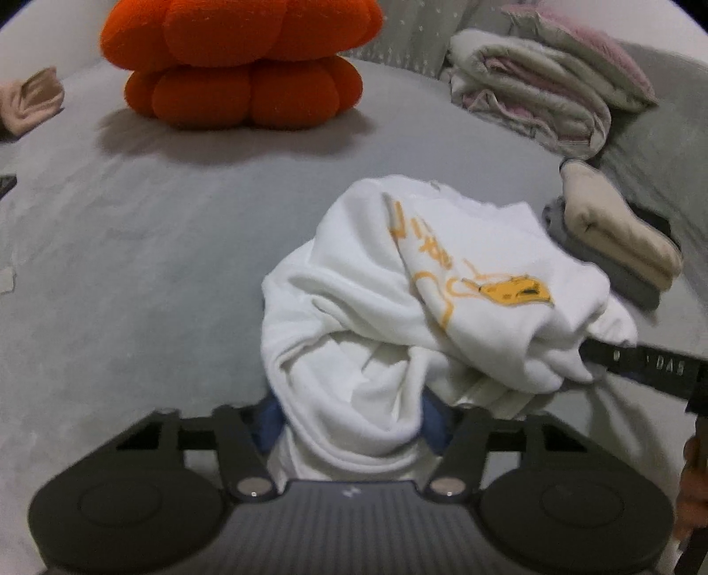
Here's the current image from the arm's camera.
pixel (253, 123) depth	34.8 centimeters
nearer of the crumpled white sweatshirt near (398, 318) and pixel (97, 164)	the crumpled white sweatshirt near (398, 318)
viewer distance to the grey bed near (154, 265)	18.4 centimeters
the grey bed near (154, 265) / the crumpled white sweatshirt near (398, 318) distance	15.4 centimeters
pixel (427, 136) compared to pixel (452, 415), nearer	pixel (452, 415)
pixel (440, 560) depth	4.0 centimeters
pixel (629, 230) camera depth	27.0 centimeters
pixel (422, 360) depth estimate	14.9 centimeters
